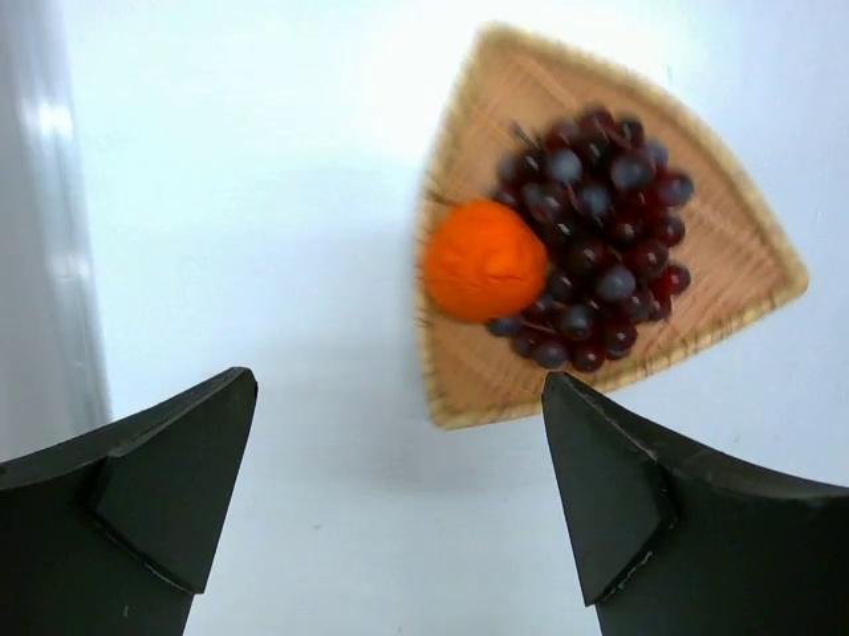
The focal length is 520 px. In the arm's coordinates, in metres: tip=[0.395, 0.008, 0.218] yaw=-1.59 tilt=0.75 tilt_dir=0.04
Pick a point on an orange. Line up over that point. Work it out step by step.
Orange: pixel (484, 261)
Going straight down, the gripper lands at: (424, 313)
Offset right in the picture ~ 0.032 m
Offset up in the picture ~ 0.032 m
Picture right, in the arm's axes = (cos(yaw), sin(yaw)) = (cos(-1.59), sin(-1.59)) = (-0.019, -1.000)
Picture up, in the arm's axes = (-sin(yaw), cos(yaw)) = (1.000, -0.019)
Move = offset right * picture right + offset up * picture up = 0.032 * (-0.019, -1.000) + 0.032 * (1.000, -0.019) = (0.031, -0.033) m
Target = tip + move = (0.395, 0.008) + (0.031, -0.033) = (0.426, -0.025) m
Distance to move = sqrt(0.031**2 + (-0.033)**2) = 0.045 m
Already lined up (within 0.02 m)? 0.045 >= 0.02, so no
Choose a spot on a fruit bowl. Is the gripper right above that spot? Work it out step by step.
Fruit bowl: pixel (523, 78)
Going straight down, the gripper lands at: (424, 313)
Offset right in the picture ~ 0.056 m
Offset up in the picture ~ 0.134 m
Picture right, in the arm's axes = (cos(yaw), sin(yaw)) = (cos(-1.59), sin(-1.59)) = (-0.019, -1.000)
Picture up, in the arm's axes = (-sin(yaw), cos(yaw)) = (1.000, -0.019)
Move = offset right * picture right + offset up * picture up = 0.056 * (-0.019, -1.000) + 0.134 * (1.000, -0.019) = (0.133, -0.059) m
Target = tip + move = (0.395, 0.008) + (0.133, -0.059) = (0.528, -0.051) m
Distance to move = sqrt(0.133**2 + (-0.059)**2) = 0.145 m
Lined up (within 0.02 m)? 0.145 >= 0.02, so no
